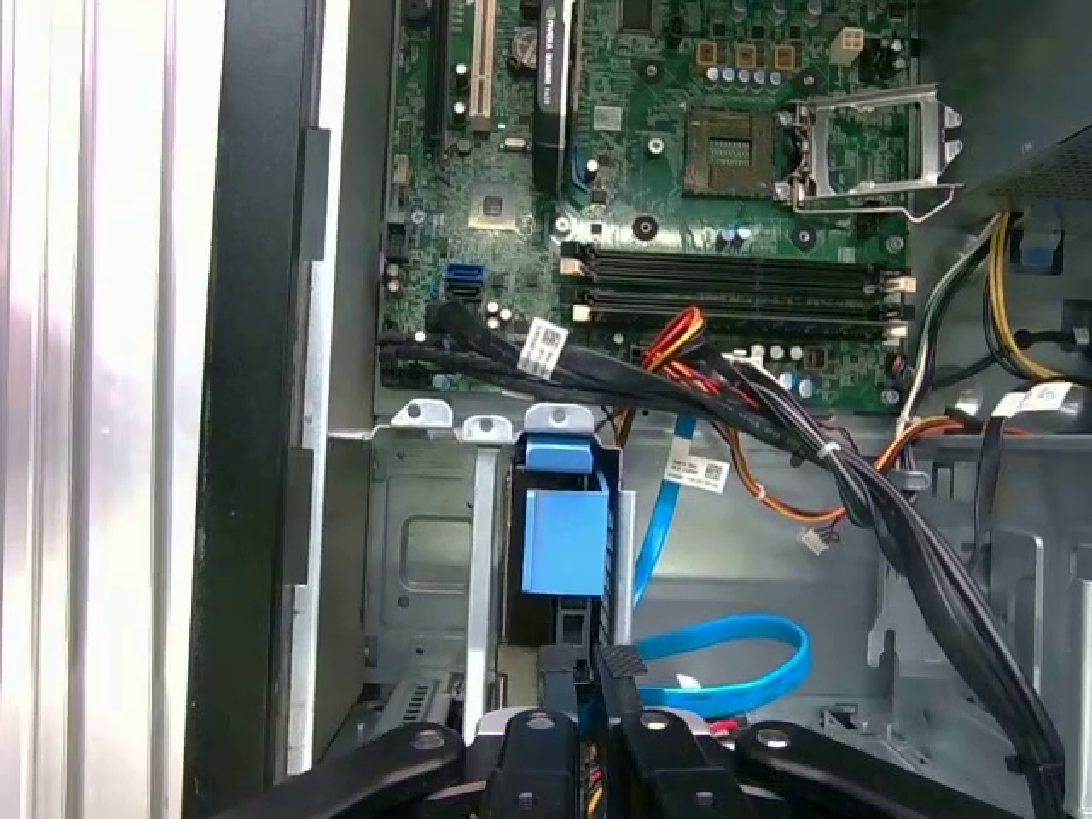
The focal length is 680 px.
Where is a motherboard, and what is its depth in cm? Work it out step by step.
Location: (598, 157)
Edge pixels: (387, 198), (867, 205)
Size in the image = sqrt((867 - 387)^2 + (205 - 198)^2) = 480 px
Actual size ≈ 22.1 cm
Distance from the camera = focal length * actual size / size in the image = 680 * 22.1 / 480 = 31.3 cm
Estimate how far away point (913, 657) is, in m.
0.270
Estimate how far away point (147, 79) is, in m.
0.326
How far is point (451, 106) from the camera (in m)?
0.310
